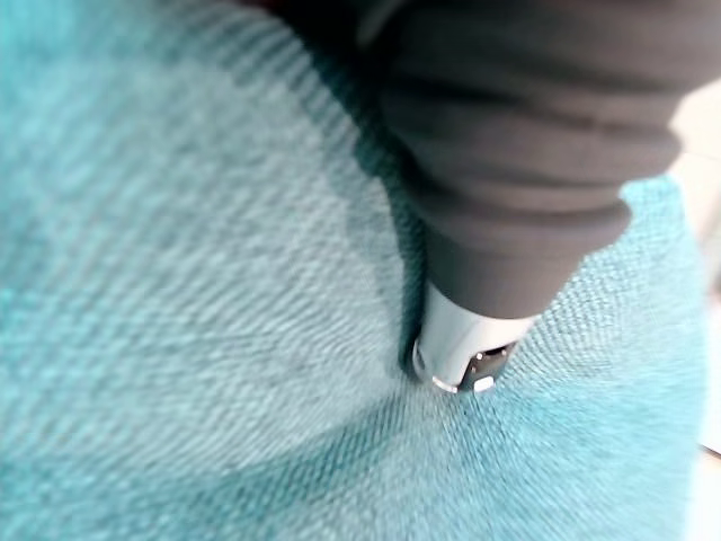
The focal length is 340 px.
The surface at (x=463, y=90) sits 6 cm from the camera.
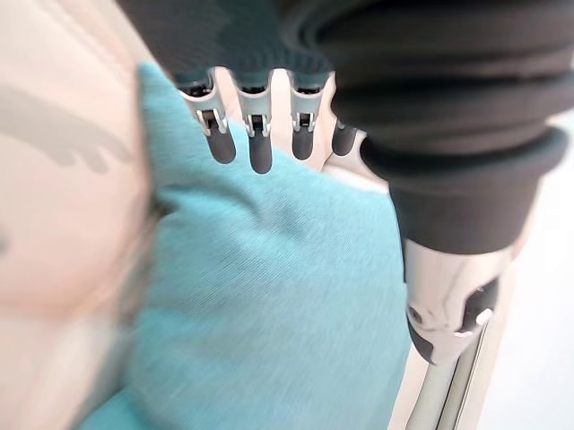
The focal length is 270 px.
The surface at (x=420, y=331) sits 8 cm from the camera.
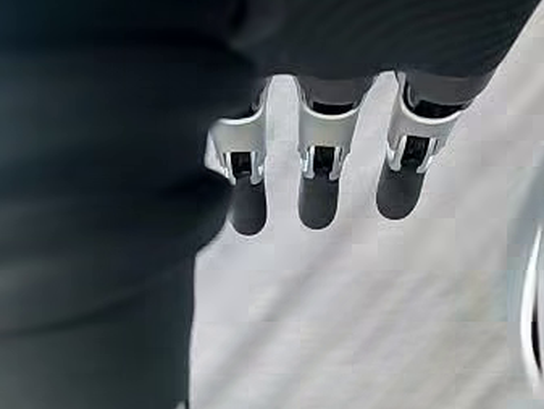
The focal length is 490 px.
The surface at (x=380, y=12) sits 8 cm from the camera.
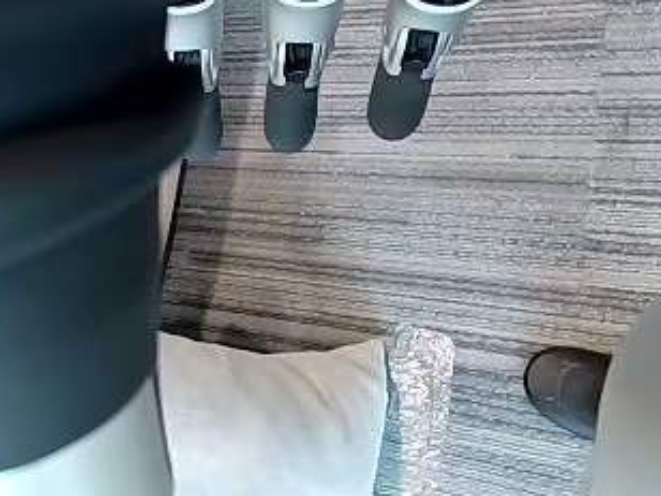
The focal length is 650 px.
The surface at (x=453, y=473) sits 61 cm from the camera.
